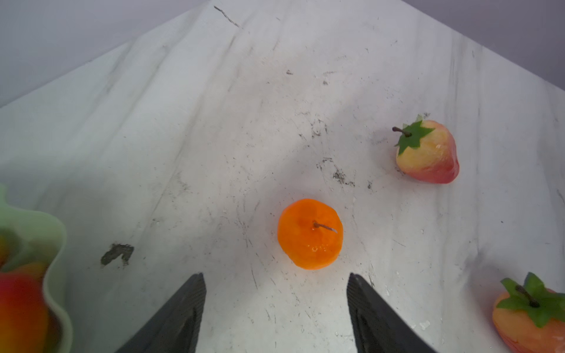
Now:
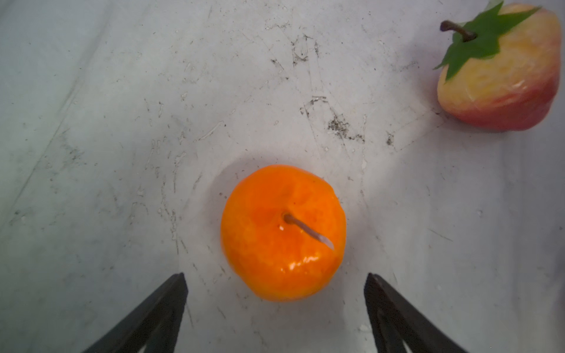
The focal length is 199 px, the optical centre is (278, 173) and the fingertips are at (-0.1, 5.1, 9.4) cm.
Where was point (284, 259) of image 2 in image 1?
[313, 244]
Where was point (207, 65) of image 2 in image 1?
[260, 136]
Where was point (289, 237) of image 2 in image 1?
[316, 233]
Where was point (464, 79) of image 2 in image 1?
[406, 156]
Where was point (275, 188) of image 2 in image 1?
[308, 209]
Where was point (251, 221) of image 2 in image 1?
[297, 225]
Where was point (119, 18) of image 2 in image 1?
[207, 105]
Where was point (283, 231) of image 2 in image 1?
[313, 231]
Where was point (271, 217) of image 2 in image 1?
[307, 223]
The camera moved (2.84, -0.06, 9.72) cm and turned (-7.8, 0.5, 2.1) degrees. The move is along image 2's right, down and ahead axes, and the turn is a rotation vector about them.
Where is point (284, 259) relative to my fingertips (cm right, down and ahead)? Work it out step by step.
In image 1: (313, 244)
Lens distortion: small
Without the rotation = (313, 244) rotated by (7.8, -0.5, -2.1) degrees = (312, 213)
Shift in y = 213 − 259 = -46 px
Pixels from centre = 213 − 173 = 40 px
Depth = (focal length × move down − pixels from centre × move ahead) ÷ shift = (199 × (-0.06) − 40 × 9.72) ÷ (-46) = (-11.94 − 388.8) ÷ (-46) = -400.74 ÷ (-46) = 8.7 cm
Right of the camera ≈ 0.3 cm
Down from the camera ≈ 3.5 cm
From the fingertips = (right, down, depth) − fingertips = (0.3, 3.5, 8.7) − (-0.1, 5.1, 9.4) = (0.4, -1.6, -0.7) cm
Between the fingers? maybe
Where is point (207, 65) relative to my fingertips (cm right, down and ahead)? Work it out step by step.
In image 1: (260, 136)
Lens distortion: small
Without the rotation = (260, 136) rotated by (7.8, -0.5, -2.1) degrees = (256, 108)
Shift in x = 256 − 207 = 49 px
Pixels from centre = 256 − 278 = -22 px
Depth = (focal length × move right − pixels from centre × move ahead) ÷ shift = (199 × 2.84 − (-22) × 9.72) ÷ 49 = (565.16 − (-213.84)) ÷ 49 = 779 ÷ 49 = 15.9 cm
Right of the camera ≈ -5.7 cm
Down from the camera ≈ -8.1 cm
From the fingertips = (right, down, depth) − fingertips = (-5.7, -8.1, 15.9) − (-0.1, 5.1, 9.4) = (-5.6, -13.2, 6.5) cm
Between the fingers? no
